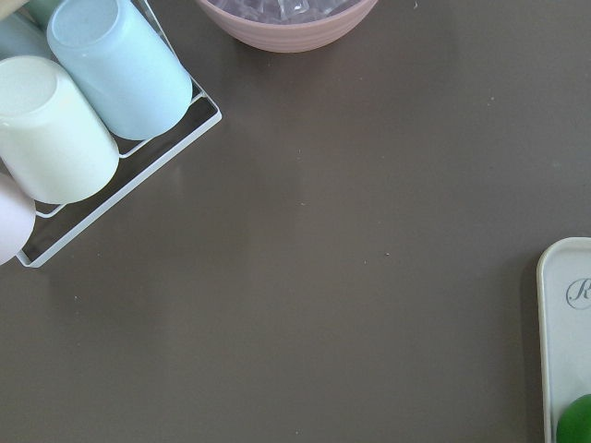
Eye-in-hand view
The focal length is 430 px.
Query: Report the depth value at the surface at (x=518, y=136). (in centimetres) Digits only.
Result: 41.3
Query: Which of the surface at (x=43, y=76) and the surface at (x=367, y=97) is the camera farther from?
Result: surface at (x=367, y=97)
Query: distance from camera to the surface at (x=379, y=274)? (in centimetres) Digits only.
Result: 39.2
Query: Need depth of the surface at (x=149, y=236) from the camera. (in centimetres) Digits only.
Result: 40.2
